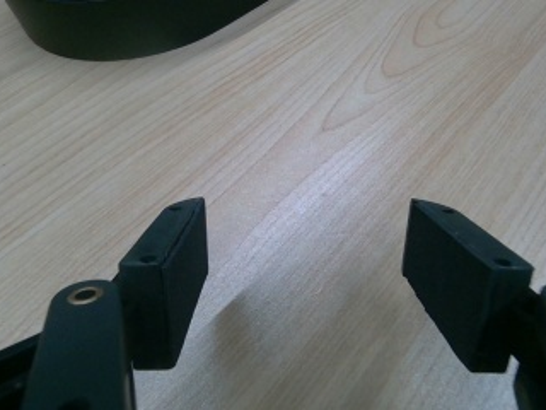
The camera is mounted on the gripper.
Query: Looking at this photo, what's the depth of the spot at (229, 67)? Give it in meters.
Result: 0.19 meters
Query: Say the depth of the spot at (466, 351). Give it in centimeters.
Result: 7 centimeters
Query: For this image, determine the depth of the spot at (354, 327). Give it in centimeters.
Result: 11 centimeters
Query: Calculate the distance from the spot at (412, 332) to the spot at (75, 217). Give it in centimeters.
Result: 12 centimeters
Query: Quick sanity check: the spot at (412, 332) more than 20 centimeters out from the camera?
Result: no
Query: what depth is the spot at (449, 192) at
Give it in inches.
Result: 5 inches
